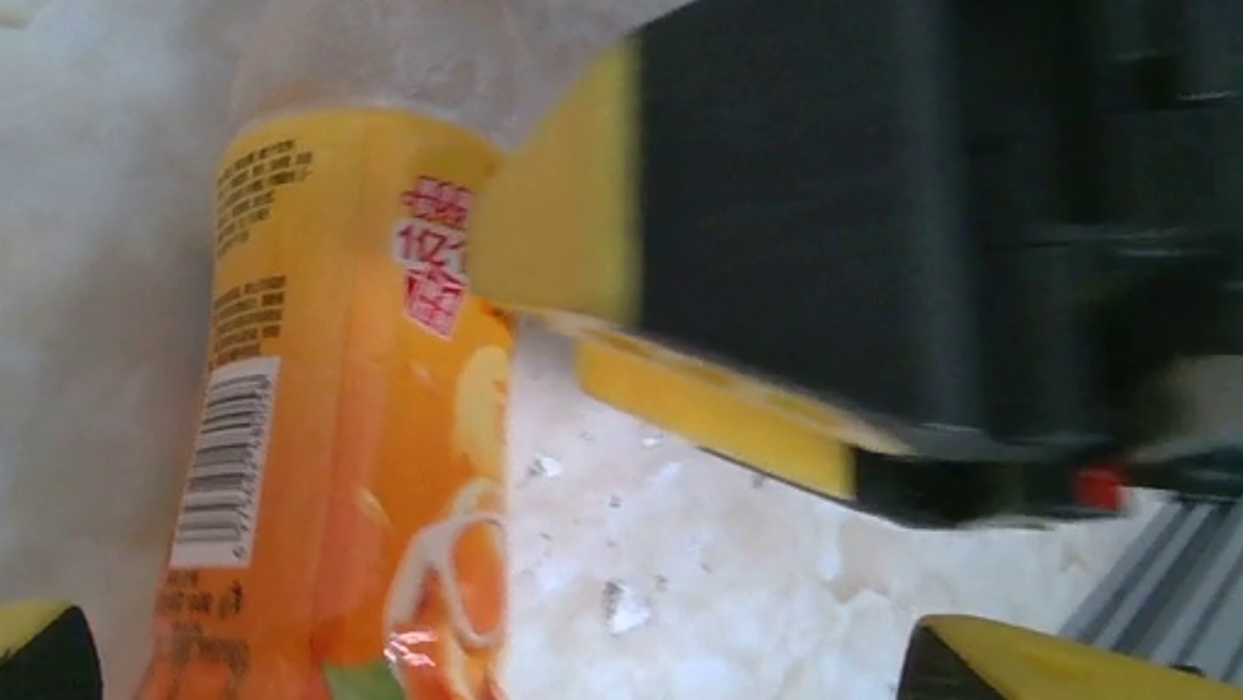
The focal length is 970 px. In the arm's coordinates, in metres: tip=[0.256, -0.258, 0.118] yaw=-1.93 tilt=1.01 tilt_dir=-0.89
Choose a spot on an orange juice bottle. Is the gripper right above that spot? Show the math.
Orange juice bottle: pixel (348, 517)
Spot straight below the gripper: (258, 656)
Gap right in the image ≈ 0.010 m
Gap up in the image ≈ 0.019 m
Image right, in the arm's axes = (cos(yaw), sin(yaw)) = (cos(-1.93), sin(-1.93)) = (-0.352, -0.936)
Image up, in the arm's axes = (-sin(yaw), cos(yaw)) = (0.936, -0.352)
Move = gap right · image right + gap up · image up = 0.010 · (-0.352, -0.936) + 0.019 · (0.936, -0.352) = (0.014, -0.016) m
Goal = tip + move = (0.256, -0.258) + (0.014, -0.016) = (0.270, -0.274) m
Length of the move = √(0.014² + (-0.016)²) = 0.021 m
Lined up (within 0.02 m)? 0.021 ≥ 0.02, so no
